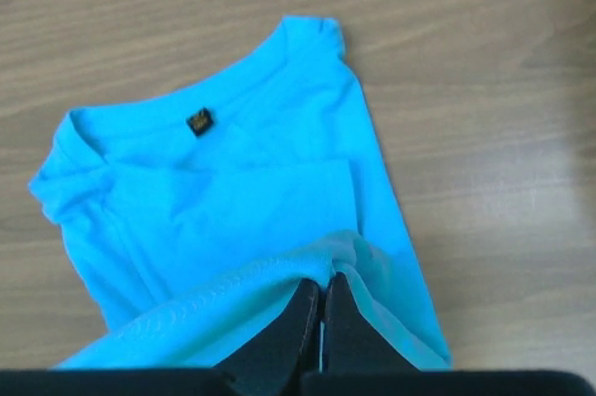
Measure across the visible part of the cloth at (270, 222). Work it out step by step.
True size ≈ 21.7 cm
Edges: (85, 284), (389, 183)
Size in pixels = sqrt((389 - 85)^2 + (284 - 183)^2) = 320 px
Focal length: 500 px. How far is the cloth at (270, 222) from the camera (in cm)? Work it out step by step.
Depth = focal length * true size / size in pixels = 500 * 21.7 / 320 = 33.9 cm
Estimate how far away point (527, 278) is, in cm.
30.0
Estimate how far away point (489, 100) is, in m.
0.303
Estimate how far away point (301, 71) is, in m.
0.312
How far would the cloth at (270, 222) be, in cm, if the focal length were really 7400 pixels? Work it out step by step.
Depth = focal length * true size / size in pixels = 7400 * 21.7 / 320 = 501.8 cm
